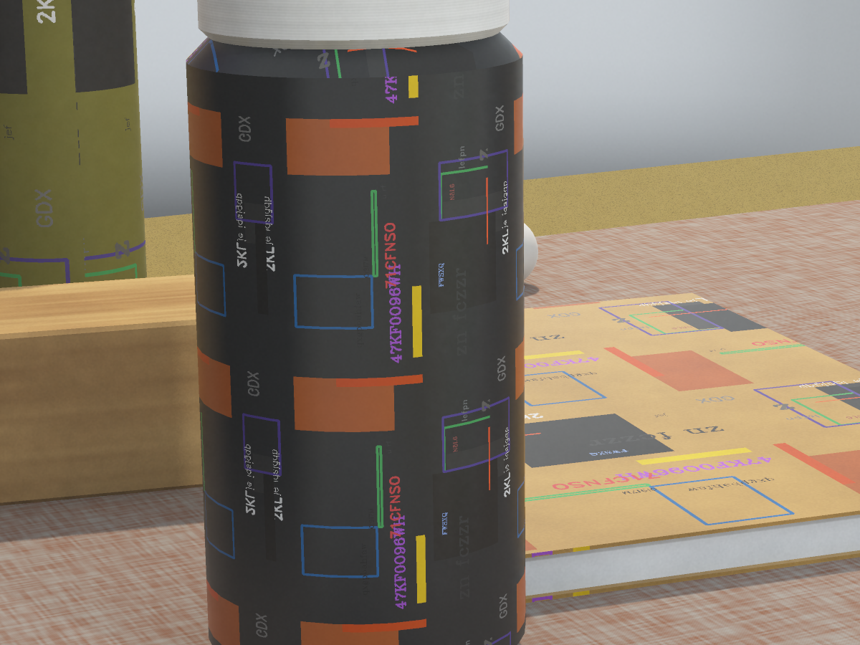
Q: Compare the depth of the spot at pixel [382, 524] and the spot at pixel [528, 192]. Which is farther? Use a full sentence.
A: Measured from the camera, the farther of the spot at pixel [382, 524] and the spot at pixel [528, 192] is the spot at pixel [528, 192].
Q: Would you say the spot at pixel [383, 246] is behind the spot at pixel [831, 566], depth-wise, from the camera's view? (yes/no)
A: No
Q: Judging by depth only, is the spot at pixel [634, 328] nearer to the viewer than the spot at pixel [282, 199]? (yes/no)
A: No
